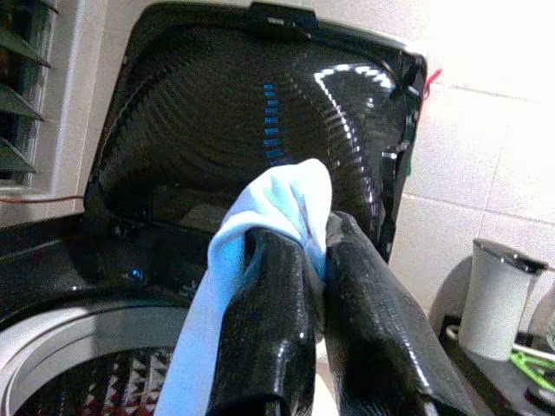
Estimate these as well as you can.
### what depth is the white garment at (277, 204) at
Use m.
0.081

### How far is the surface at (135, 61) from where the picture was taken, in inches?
23.1

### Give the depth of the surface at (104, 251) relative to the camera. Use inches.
22.9

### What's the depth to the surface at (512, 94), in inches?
35.5

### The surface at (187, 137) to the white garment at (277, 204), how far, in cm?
48.6

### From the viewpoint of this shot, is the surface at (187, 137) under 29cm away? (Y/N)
N

